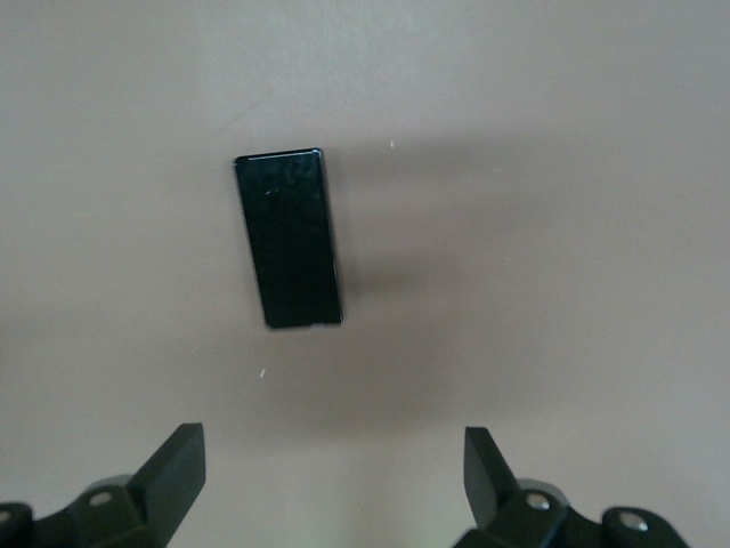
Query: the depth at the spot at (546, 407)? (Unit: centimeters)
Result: 45.3
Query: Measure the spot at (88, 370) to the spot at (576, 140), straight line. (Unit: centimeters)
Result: 49.5
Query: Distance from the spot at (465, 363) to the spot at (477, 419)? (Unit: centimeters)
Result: 7.0
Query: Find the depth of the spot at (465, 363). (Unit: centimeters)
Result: 43.3
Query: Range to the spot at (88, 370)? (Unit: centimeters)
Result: 43.2
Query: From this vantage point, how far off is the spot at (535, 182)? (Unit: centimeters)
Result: 36.8
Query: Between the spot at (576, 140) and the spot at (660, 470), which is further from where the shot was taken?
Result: spot at (660, 470)
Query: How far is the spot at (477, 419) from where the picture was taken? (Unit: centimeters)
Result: 45.7
